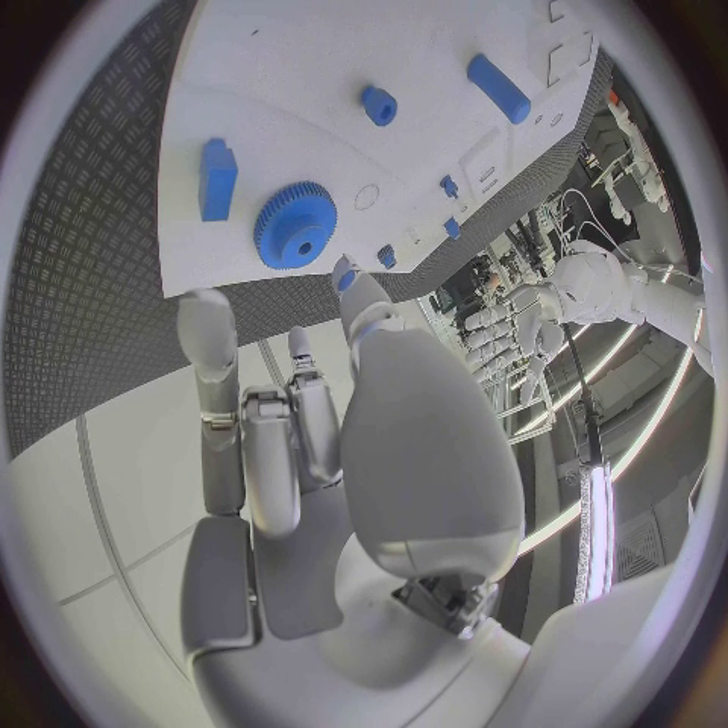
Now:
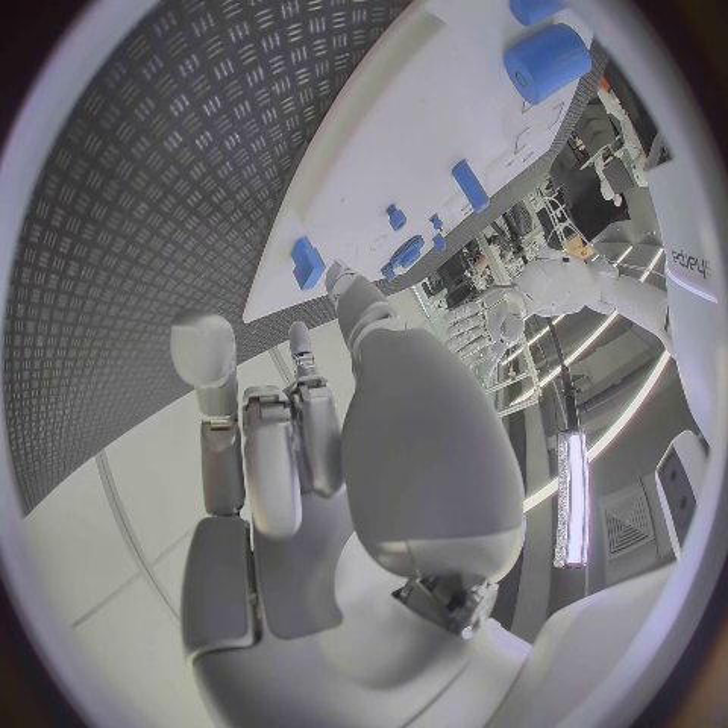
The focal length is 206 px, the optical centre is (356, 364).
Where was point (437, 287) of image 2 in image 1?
[446, 305]
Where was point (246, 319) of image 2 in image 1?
[172, 288]
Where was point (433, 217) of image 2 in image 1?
[447, 180]
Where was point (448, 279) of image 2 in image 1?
[457, 297]
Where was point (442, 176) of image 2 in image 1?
[456, 74]
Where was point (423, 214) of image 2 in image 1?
[433, 165]
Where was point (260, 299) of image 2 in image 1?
[183, 255]
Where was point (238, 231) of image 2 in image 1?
[123, 124]
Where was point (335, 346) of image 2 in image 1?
[337, 362]
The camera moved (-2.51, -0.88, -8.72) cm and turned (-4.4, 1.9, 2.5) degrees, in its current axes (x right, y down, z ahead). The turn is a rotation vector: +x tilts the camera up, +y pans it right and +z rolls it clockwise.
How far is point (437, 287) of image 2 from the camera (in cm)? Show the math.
Match in image 1: (446, 305)
Lens distortion: too large to triangulate
Estimated depth: about 201.7 cm
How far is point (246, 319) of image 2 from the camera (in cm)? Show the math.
Match in image 1: (172, 288)
Lens distortion: too large to triangulate
Estimated depth: about 18.6 cm
